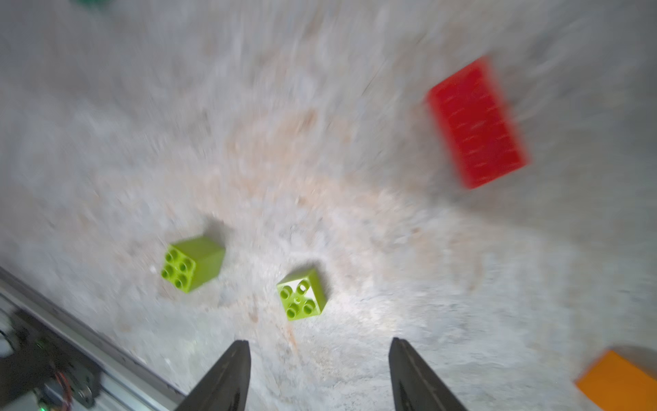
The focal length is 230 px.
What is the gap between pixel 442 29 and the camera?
152 millimetres

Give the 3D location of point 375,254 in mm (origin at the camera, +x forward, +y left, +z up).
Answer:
(187, -46, -28)

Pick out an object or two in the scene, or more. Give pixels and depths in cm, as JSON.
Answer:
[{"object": "small lime-green brick", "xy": [301, 295], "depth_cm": 19.2}]

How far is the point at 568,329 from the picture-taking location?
0.15m

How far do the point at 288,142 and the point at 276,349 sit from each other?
18.8 centimetres

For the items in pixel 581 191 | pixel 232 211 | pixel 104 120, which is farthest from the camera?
pixel 104 120

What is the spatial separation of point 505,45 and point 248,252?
242 mm

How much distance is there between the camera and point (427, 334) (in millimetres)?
184

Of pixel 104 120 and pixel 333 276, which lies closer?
pixel 333 276

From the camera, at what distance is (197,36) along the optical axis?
0.684 ft

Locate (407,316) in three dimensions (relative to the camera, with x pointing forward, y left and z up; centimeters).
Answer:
(18.7, -7.2, -7.5)

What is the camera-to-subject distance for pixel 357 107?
0.575 feet

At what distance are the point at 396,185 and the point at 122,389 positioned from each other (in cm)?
42.0

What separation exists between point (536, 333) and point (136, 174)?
1.268 feet

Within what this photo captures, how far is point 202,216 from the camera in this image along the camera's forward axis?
0.776 ft

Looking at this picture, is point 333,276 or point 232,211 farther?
point 232,211

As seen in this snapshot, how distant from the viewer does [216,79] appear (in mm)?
209

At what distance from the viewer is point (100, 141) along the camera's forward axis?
266mm
